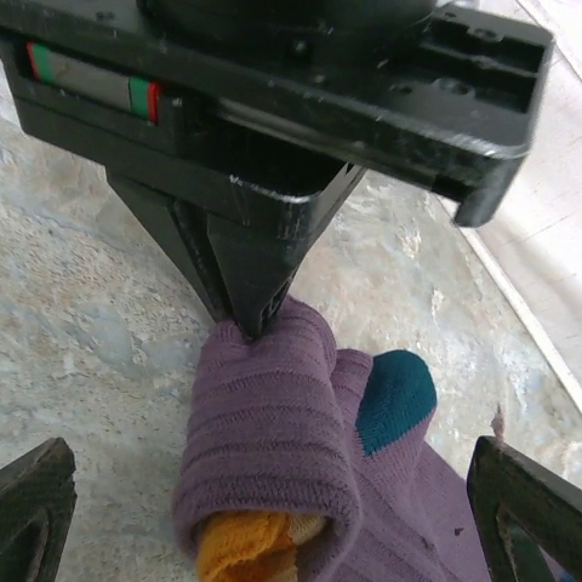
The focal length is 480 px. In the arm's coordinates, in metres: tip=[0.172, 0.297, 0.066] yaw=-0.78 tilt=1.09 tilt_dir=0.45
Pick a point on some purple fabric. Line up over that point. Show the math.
Purple fabric: pixel (274, 443)
Going straight down, the gripper lands at: (227, 477)
Gap right in the image ≈ 0.010 m
Gap up in the image ≈ 0.008 m
Image right, in the arm's axes = (cos(yaw), sin(yaw)) = (cos(-0.78), sin(-0.78)) = (0.711, -0.703)
Image up, in the arm's axes = (-sin(yaw), cos(yaw)) = (0.703, 0.711)
Move = gap right × image right + gap up × image up = 0.010 × (0.711, -0.703) + 0.008 × (0.703, 0.711) = (0.013, -0.001) m
Target = tip + move = (0.172, 0.297) + (0.013, -0.001) = (0.185, 0.296) m
Length of the move = √(0.013² + (-0.001)²) = 0.013 m
Lined up before moving (within 0.02 m)? 0.013 < 0.02, so yes
